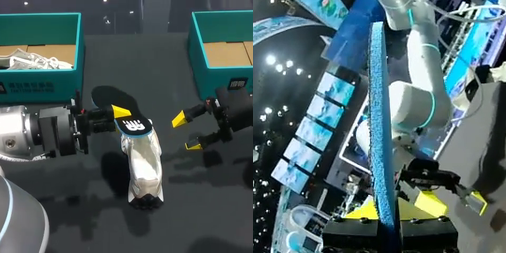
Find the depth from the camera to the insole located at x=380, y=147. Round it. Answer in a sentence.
The scene depth at the insole located at x=380, y=147 is 0.1 m.
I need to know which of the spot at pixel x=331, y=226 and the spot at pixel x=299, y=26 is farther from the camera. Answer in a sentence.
Ranking the spot at pixel x=331, y=226 and the spot at pixel x=299, y=26 by depth, the farther comes out as the spot at pixel x=299, y=26.
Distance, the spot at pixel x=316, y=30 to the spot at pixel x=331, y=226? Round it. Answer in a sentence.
The estimated distance from the spot at pixel x=331, y=226 to the spot at pixel x=316, y=30 is 6.4 m.
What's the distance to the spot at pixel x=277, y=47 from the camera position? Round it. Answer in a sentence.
In camera coordinates, the spot at pixel x=277, y=47 has a depth of 4.4 m.
